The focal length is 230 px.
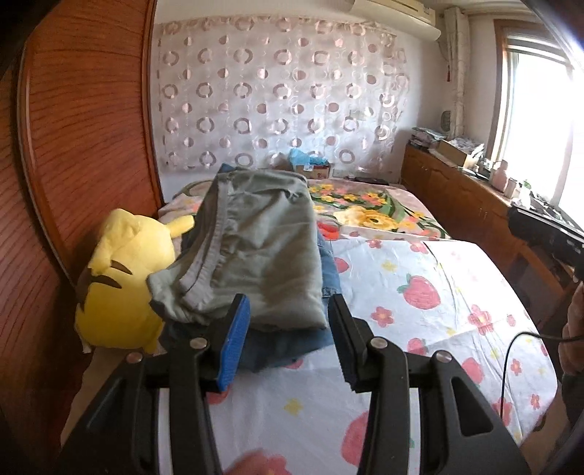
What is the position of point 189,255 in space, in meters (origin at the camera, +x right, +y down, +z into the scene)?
(-0.113, 0.015, 0.235)

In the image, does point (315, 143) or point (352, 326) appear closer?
point (352, 326)

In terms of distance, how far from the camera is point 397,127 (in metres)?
1.769

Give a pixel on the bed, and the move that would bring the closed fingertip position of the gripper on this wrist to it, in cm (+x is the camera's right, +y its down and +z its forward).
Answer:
(419, 328), offset (18.4, 8.7, 13.3)

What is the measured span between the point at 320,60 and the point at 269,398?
2076 mm

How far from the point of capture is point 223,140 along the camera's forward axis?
1.741 meters

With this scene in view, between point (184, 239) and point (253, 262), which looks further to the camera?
point (184, 239)

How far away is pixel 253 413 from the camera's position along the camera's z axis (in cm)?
17.6

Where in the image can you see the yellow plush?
[123, 292]

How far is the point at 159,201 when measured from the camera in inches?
40.95

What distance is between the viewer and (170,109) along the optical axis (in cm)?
147.4

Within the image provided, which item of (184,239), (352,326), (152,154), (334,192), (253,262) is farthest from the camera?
(334,192)

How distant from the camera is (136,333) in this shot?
339 millimetres

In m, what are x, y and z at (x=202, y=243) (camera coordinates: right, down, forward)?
(-0.103, 0.001, 0.247)

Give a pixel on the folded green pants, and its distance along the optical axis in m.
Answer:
(252, 252), 0.228 m

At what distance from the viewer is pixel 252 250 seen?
0.230m

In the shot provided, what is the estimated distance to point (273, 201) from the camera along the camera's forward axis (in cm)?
28.3

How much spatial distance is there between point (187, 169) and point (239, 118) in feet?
2.201

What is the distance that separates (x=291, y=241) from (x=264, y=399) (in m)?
0.174

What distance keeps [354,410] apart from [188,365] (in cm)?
20.6
